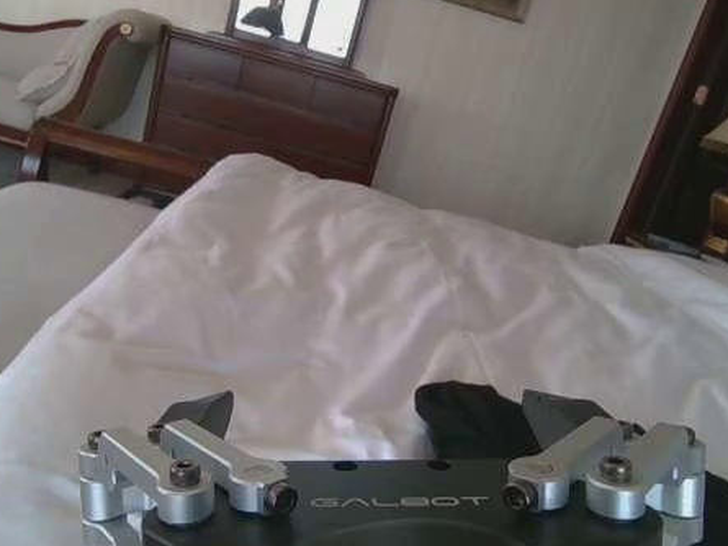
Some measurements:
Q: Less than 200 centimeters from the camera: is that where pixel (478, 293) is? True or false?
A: True.
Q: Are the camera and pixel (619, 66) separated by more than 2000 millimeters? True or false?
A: True.
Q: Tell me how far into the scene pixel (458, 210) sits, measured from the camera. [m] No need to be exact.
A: 3.83 meters.
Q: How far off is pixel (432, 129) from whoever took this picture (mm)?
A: 3669 millimeters.
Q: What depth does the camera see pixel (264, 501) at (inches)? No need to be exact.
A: 5 inches.
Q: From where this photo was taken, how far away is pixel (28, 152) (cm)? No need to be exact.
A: 164 centimeters.
